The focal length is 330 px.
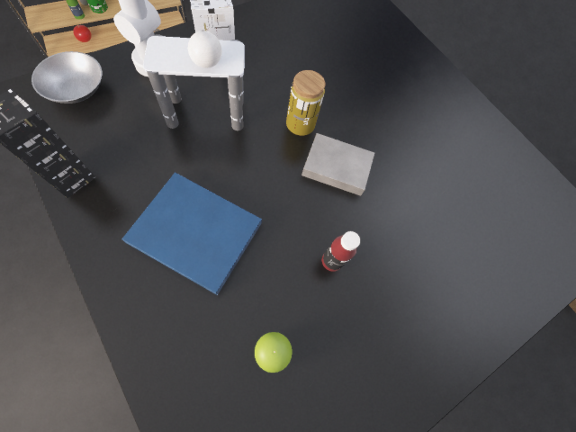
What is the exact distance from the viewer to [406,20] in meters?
1.000

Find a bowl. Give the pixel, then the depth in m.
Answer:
(67, 77), 0.791 m

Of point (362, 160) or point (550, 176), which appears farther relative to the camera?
point (550, 176)

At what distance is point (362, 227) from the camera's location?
2.382 feet

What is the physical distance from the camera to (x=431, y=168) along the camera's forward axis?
0.803 meters

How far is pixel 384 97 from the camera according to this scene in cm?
87.4

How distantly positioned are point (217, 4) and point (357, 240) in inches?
23.41

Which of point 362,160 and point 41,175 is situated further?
point 362,160

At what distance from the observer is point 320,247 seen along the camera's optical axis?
0.699m

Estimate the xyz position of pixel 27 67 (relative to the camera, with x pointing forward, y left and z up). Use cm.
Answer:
(154.6, 122.8, 69.8)

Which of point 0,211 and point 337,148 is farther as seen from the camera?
point 0,211

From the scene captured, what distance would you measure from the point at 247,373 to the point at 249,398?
1.55 inches

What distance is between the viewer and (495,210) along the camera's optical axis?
2.550 ft

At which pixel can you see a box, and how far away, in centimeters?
[338,164], 74.4 centimeters

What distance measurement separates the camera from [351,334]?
0.638m

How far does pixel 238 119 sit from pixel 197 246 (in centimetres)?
30.6

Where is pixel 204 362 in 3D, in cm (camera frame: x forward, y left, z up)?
(59.4, 15.1, -26.5)

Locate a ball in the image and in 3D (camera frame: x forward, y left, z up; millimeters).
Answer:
(204, 49), at (583, 148, 296)

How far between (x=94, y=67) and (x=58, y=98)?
111 millimetres

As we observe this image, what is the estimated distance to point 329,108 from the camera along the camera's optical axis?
842 mm
